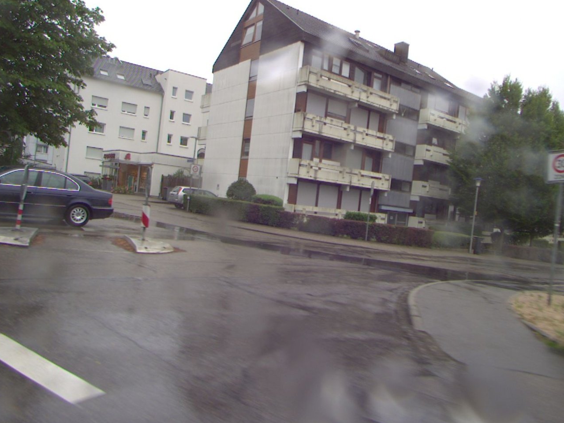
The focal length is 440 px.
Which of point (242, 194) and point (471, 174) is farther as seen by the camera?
point (471, 174)

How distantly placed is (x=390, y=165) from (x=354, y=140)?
4970mm

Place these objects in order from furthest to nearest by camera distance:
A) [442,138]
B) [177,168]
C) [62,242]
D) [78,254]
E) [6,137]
[177,168] → [442,138] → [6,137] → [62,242] → [78,254]

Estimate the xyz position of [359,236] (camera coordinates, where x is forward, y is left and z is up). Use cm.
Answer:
(2181, -390, -121)

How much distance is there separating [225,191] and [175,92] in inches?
1062

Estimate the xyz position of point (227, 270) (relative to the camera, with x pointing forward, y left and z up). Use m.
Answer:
(8.61, 1.06, -1.11)

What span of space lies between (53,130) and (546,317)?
62.6 ft

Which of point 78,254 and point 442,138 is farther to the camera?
point 442,138

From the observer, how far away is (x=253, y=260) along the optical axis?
1042cm

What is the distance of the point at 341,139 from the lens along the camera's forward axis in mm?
27895

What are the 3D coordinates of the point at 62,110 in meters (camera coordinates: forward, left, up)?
(19.39, 9.58, 4.25)

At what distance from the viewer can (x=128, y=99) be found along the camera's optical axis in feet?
175

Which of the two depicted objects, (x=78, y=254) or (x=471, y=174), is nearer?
(x=78, y=254)

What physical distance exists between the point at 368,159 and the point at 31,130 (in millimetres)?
20650

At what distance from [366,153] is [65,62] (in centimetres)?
1919

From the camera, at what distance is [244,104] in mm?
31714

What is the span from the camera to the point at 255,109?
3050 cm

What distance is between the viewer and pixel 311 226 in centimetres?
2209

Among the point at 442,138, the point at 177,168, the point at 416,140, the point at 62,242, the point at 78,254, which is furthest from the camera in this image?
the point at 177,168

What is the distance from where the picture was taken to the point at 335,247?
17527 millimetres

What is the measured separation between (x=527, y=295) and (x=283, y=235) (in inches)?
474

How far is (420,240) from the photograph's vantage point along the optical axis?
2248 cm

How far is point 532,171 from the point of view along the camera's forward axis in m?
27.4
